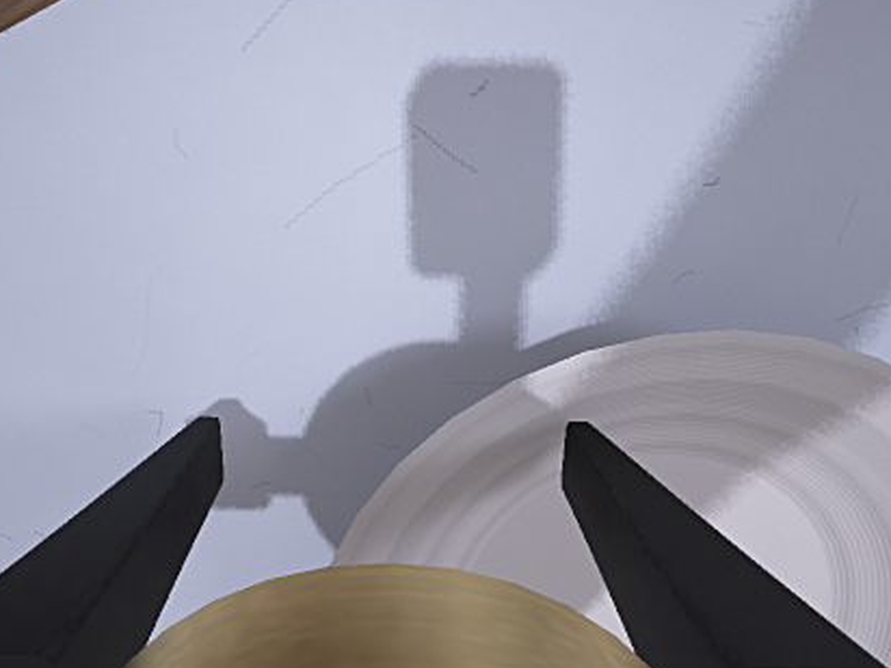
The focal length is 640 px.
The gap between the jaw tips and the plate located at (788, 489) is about 10.1 cm.
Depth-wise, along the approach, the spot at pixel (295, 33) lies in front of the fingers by 1.4 cm.
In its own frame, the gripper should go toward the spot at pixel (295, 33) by 2.1 cm left and 9.1 cm up.
